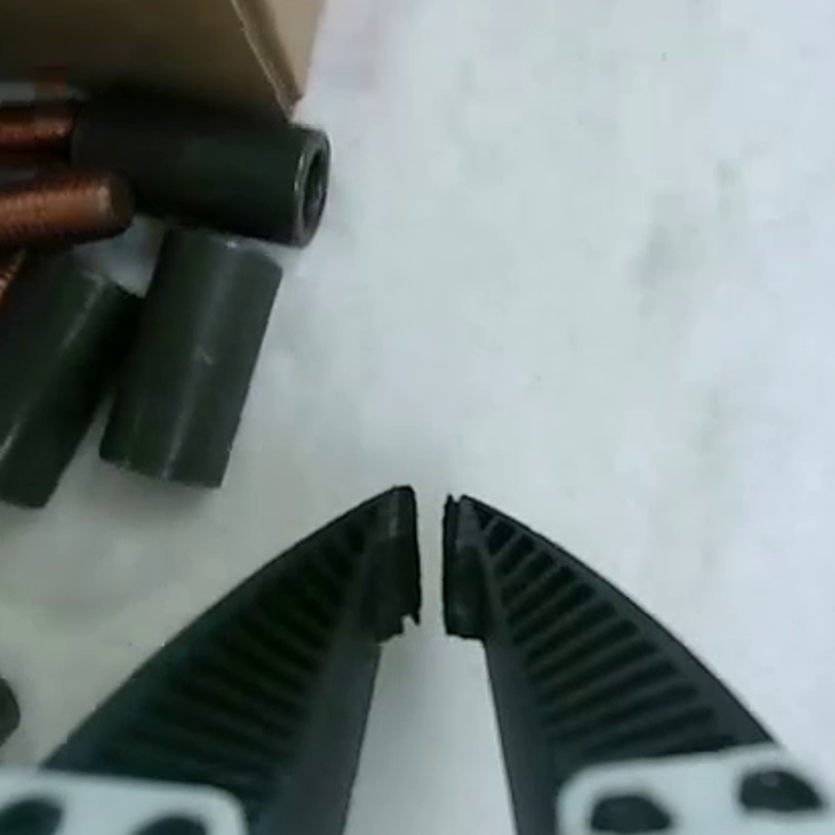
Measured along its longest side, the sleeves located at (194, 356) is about 35 mm.
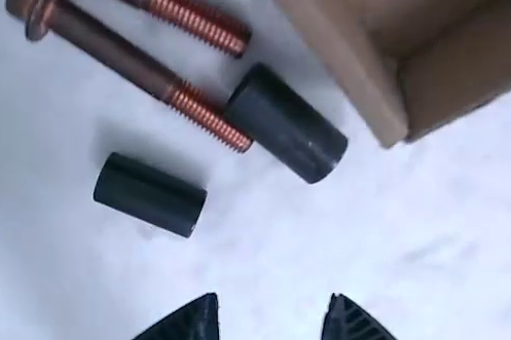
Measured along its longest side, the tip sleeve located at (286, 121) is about 35 mm.
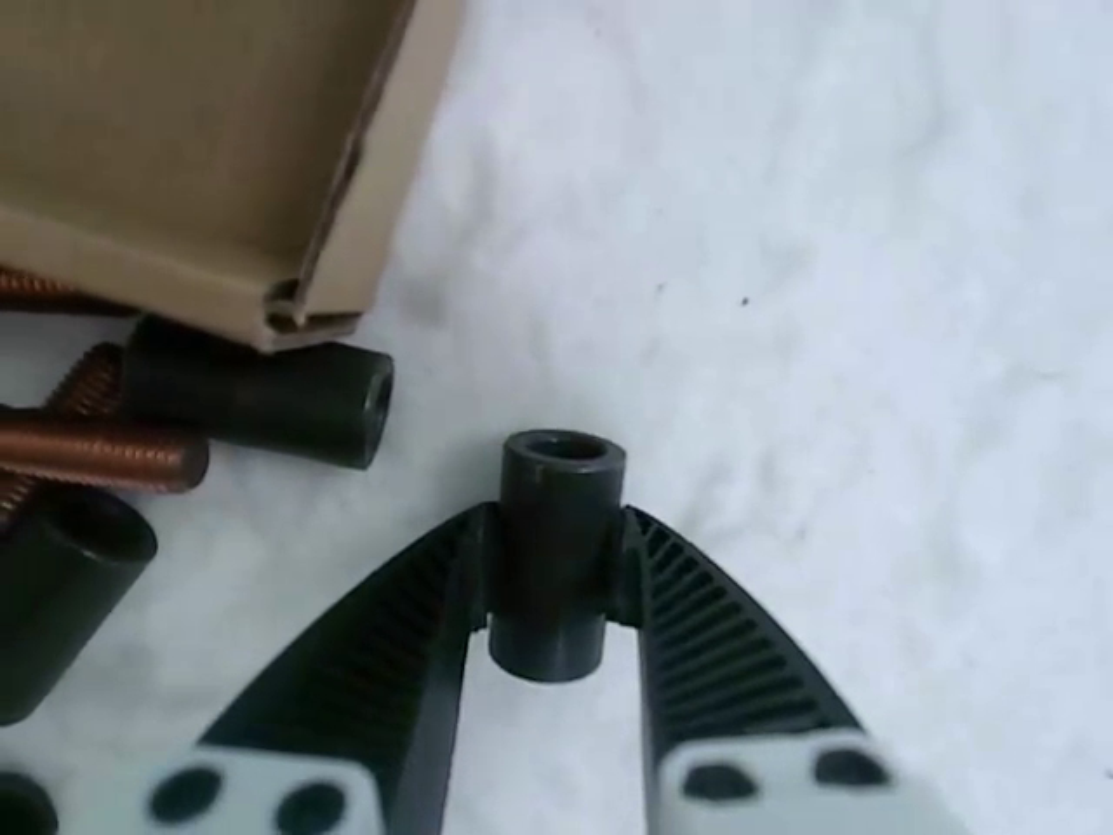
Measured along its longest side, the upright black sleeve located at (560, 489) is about 38 mm.
